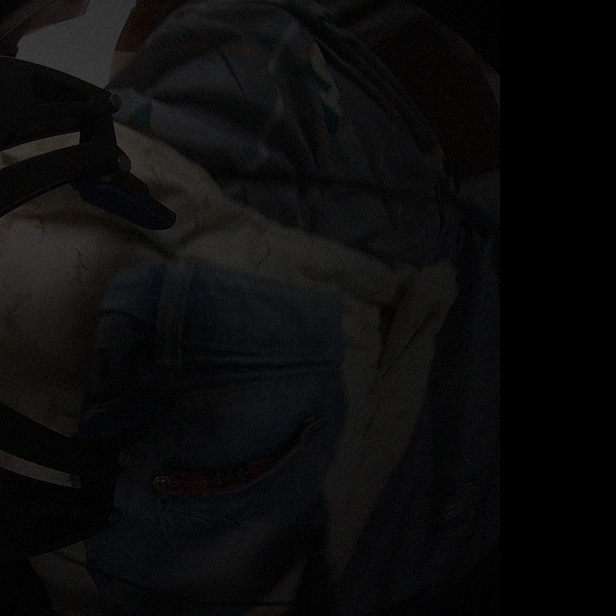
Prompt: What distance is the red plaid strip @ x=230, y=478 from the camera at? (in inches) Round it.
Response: Approx. 4 inches.

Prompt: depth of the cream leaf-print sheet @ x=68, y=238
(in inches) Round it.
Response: Approx. 5 inches.

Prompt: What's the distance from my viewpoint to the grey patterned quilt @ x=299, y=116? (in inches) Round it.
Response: Approx. 5 inches.

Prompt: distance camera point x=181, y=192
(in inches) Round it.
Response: Approx. 5 inches.

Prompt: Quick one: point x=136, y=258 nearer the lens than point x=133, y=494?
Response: No.

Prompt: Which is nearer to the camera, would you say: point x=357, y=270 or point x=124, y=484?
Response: Point x=124, y=484.

